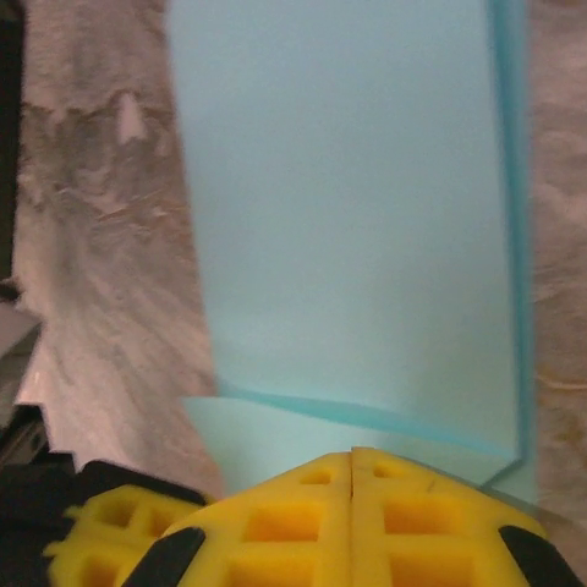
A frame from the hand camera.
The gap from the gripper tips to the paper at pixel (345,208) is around 56 mm.
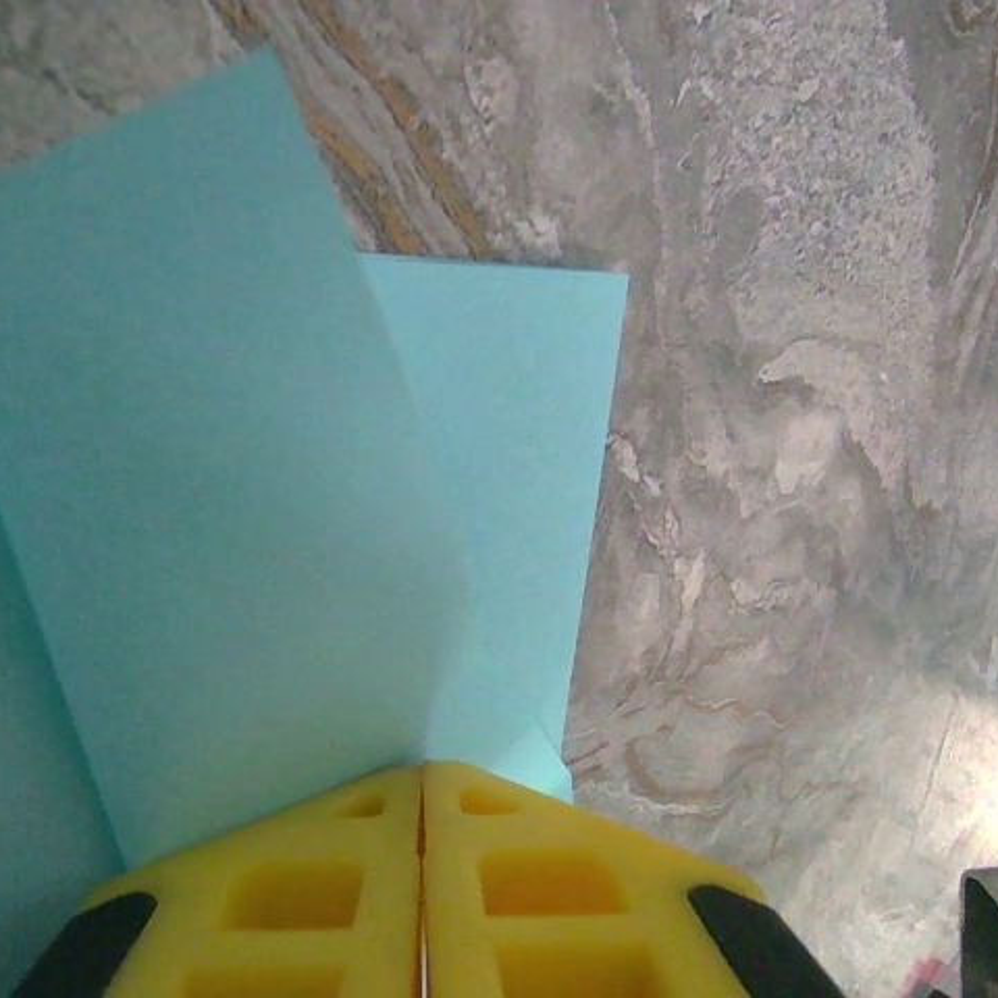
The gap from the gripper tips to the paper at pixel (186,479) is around 52 mm.
